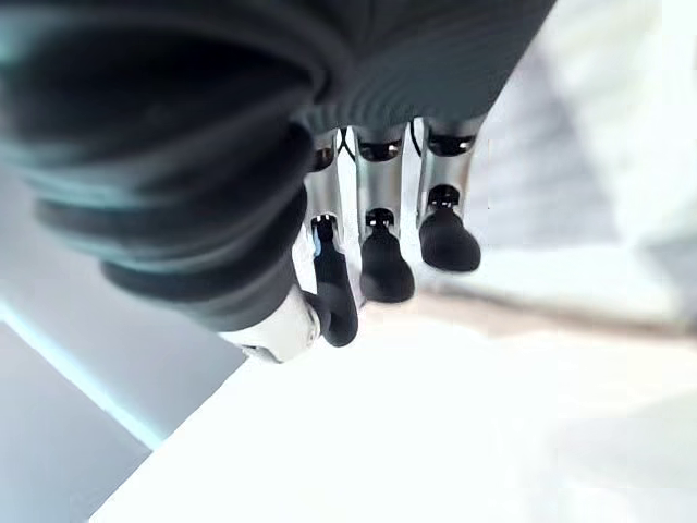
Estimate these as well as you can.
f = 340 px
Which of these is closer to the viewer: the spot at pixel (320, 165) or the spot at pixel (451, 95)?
the spot at pixel (451, 95)
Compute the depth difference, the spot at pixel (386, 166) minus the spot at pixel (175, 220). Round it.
around 8 centimetres
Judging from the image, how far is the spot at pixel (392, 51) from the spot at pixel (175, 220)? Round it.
around 5 centimetres
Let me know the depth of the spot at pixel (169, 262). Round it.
around 7 centimetres
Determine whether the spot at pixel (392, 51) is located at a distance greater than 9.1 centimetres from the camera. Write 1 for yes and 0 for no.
0
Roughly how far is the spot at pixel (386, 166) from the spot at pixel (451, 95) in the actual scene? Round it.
around 5 centimetres
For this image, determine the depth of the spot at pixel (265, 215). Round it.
around 7 centimetres
